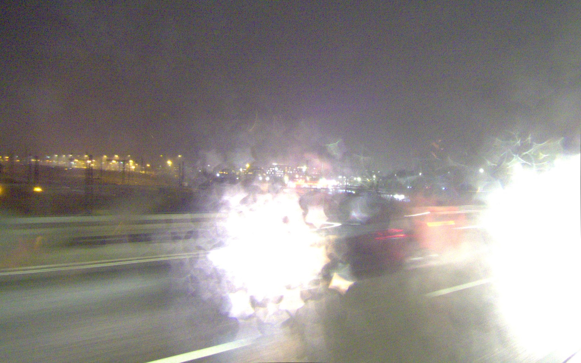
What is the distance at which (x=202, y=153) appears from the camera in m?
26.7

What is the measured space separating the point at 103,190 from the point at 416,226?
26.8ft

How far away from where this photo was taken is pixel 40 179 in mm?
7767

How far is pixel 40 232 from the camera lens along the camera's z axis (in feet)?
21.3

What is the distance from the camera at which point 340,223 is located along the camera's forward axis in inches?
187

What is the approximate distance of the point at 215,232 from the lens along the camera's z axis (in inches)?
284

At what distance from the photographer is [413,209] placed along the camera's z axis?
5.99 m

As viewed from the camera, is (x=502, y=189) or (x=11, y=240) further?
(x=502, y=189)

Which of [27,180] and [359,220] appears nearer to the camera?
[359,220]

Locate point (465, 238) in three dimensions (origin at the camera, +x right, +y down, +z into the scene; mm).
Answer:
(4825, 1476, 8332)

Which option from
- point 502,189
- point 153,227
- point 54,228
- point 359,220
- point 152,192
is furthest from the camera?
point 502,189

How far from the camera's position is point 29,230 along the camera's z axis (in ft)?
17.6

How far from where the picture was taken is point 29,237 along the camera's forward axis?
6106 mm

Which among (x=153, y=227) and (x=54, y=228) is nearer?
(x=54, y=228)

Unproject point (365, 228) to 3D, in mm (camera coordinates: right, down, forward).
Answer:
(1159, 681, 4733)

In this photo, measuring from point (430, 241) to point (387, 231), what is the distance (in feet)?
4.94

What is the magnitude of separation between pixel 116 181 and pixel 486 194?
858 inches

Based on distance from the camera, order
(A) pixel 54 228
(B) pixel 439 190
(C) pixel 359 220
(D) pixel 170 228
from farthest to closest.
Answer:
(B) pixel 439 190, (D) pixel 170 228, (A) pixel 54 228, (C) pixel 359 220

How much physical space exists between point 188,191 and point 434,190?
13.2 metres

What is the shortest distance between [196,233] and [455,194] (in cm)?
1612

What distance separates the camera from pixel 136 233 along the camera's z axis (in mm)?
6981

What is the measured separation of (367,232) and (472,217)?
35.8 ft

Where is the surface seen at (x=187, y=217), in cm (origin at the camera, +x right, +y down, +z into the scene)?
(-237, 74, 668)
